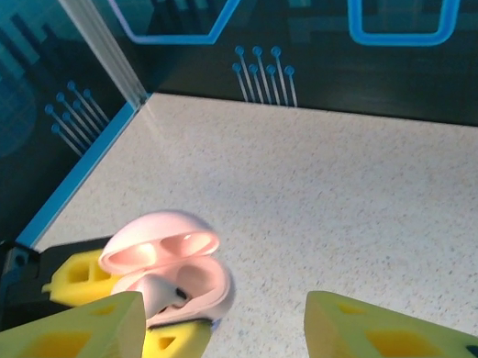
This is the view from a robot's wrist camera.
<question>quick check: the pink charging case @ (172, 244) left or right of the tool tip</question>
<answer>left</answer>
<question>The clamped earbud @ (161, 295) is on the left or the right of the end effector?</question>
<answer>left</answer>
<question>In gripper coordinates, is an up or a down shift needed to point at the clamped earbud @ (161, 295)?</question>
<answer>down</answer>
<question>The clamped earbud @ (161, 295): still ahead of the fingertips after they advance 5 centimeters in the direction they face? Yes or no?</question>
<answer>No.</answer>
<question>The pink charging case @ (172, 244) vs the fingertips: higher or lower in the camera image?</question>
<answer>Higher.</answer>
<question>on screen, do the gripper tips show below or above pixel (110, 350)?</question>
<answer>Above.</answer>
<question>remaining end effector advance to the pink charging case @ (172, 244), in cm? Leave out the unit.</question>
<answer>4.5</answer>
